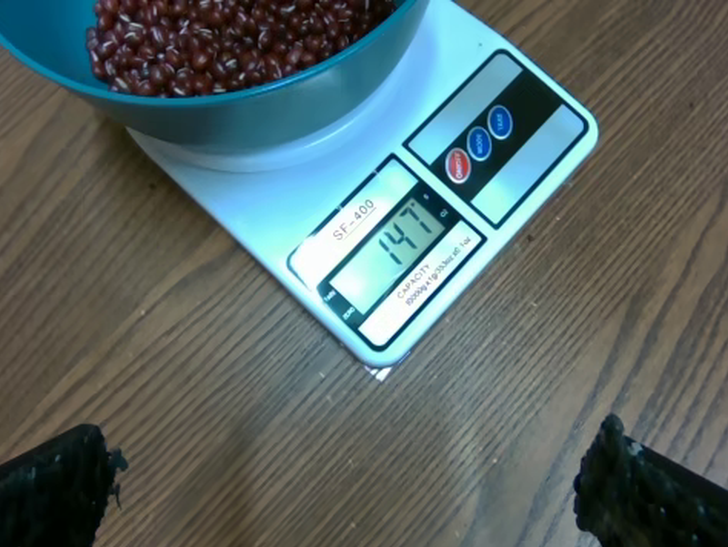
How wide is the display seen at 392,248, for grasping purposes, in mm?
21mm
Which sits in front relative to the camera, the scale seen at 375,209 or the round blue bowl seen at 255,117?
The round blue bowl
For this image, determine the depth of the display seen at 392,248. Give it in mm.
212mm
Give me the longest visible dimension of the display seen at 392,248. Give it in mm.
51mm
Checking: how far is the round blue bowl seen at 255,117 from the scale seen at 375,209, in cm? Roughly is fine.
7cm
